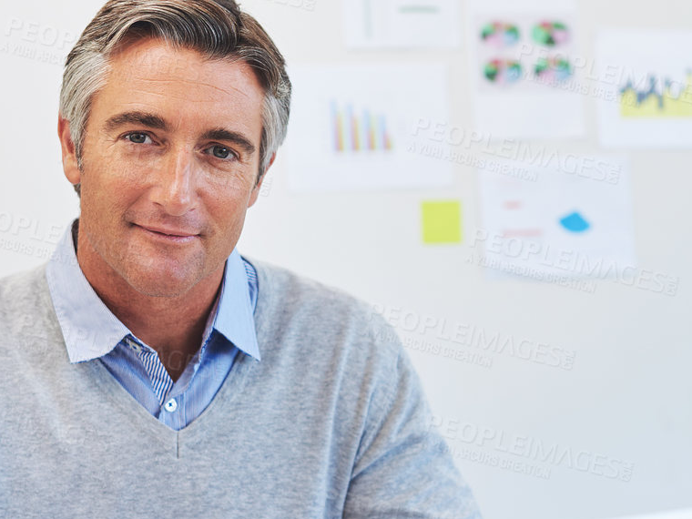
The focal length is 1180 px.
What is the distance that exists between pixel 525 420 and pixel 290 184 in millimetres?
712

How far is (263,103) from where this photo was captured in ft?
4.79

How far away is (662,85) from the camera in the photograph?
2.61 m

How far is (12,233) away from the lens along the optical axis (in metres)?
2.32

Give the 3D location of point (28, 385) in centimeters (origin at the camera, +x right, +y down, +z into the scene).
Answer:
(-35, 14, 133)

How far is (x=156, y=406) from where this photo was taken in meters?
1.37

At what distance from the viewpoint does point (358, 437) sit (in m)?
1.42

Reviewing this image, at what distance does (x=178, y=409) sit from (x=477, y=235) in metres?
1.27

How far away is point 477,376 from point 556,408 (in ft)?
0.65

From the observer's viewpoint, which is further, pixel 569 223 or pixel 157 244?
pixel 569 223

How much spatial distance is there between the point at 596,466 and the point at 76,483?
153cm

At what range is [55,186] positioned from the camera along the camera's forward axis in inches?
92.2

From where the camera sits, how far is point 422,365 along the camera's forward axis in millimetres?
2496

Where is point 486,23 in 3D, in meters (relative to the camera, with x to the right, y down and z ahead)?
(0.30, -0.50, 2.54)

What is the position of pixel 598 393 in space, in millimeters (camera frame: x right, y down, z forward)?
(560, 297, 2575)

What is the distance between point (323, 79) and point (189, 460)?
4.22 feet

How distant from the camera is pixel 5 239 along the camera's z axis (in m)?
2.31

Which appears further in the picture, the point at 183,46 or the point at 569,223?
the point at 569,223

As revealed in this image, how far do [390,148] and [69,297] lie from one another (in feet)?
3.98

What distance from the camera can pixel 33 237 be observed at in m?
2.33

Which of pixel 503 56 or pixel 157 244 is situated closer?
pixel 157 244
